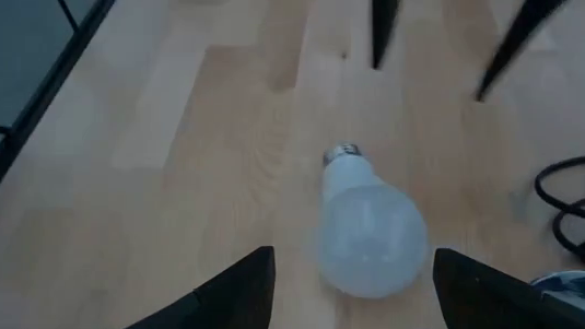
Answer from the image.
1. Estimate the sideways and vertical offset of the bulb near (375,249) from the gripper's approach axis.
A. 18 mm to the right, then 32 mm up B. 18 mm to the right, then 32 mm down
B
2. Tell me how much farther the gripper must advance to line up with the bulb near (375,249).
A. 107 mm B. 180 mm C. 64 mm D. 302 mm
C
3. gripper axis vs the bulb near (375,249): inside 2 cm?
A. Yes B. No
B
